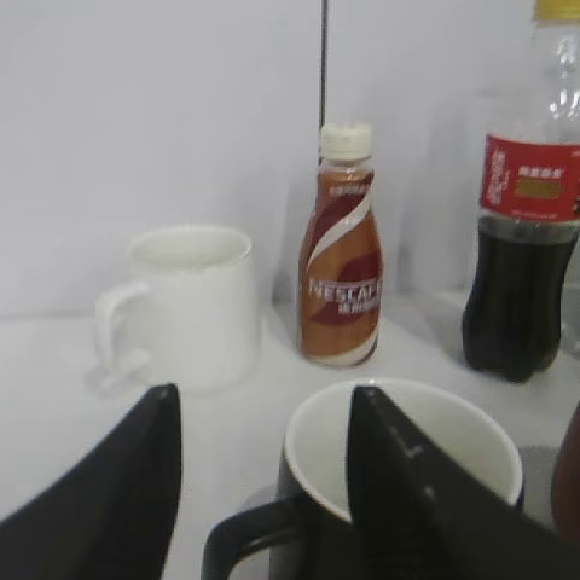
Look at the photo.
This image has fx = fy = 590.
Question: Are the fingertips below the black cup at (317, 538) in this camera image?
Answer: No.

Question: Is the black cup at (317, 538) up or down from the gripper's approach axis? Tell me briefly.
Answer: You'd move down.

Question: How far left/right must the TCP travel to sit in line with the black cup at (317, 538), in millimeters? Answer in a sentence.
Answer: For the fingers to line up with the black cup at (317, 538), the hand should shift 19 mm to the right.

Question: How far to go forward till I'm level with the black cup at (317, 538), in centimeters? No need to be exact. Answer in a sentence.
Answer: The black cup at (317, 538) lies ahead of the gripper tips, along the gripper axis, by 5 cm.

